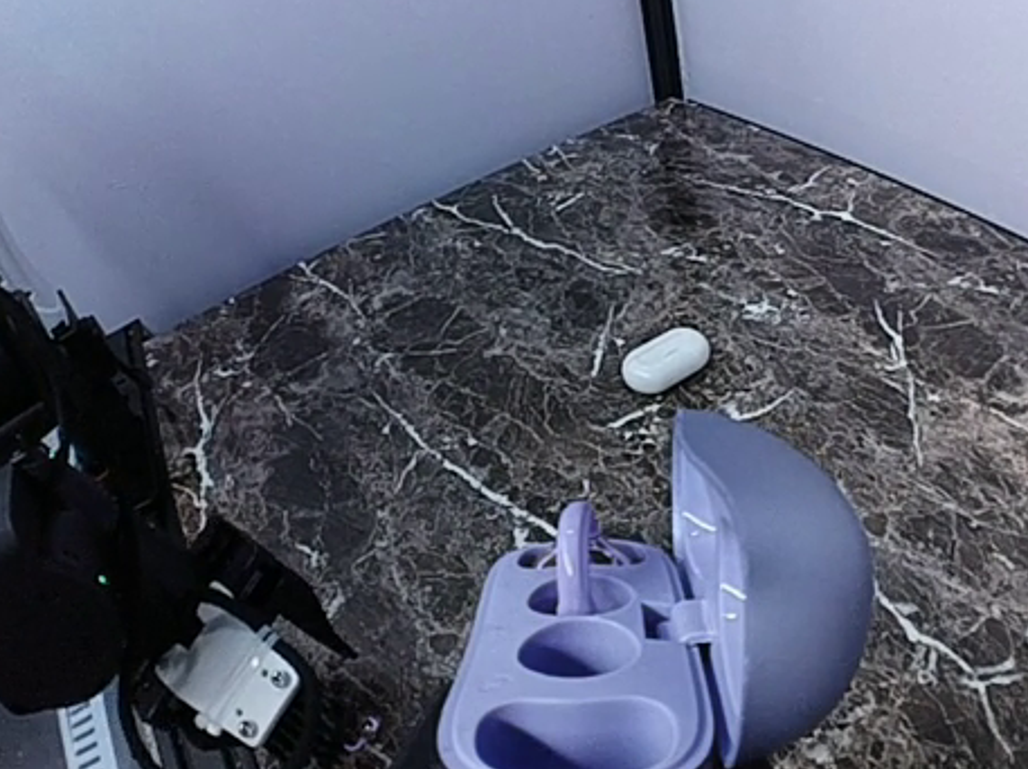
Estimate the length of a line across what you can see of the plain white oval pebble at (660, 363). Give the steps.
Real size ≈ 6.4 cm
Endpoints: (626, 383), (704, 338)
Size in the image = √((704 − 626)² + (383 − 338)²) = 90 px
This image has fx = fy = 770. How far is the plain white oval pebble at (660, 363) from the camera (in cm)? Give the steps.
Distance = focal length × real size / size in the image = 770 × 6.4 / 90 = 54.8 cm
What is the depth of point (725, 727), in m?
0.07
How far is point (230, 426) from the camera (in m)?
0.59
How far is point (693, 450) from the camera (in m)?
0.09
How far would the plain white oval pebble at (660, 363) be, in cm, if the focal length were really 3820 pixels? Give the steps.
Distance = focal length × real size / size in the image = 3820 × 6.4 / 90 = 271.6 cm
